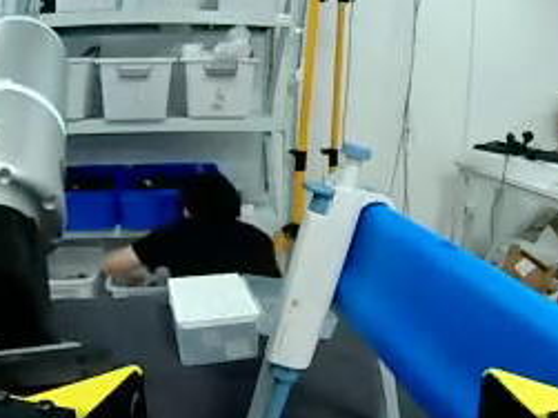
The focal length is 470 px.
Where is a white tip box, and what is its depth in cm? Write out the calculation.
Pixel: (214, 307)
Endpoints: (173, 323), (258, 315)
Apparent size = √((258 - 173)² + (323 - 315)²) = 85 px
Actual size ≈ 10.3 cm
Distance = focal length · actual size / apparent size = 470 · 10.3 / 85 = 57.0 cm
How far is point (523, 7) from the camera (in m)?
2.709
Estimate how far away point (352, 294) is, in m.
0.270
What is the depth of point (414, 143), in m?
2.676
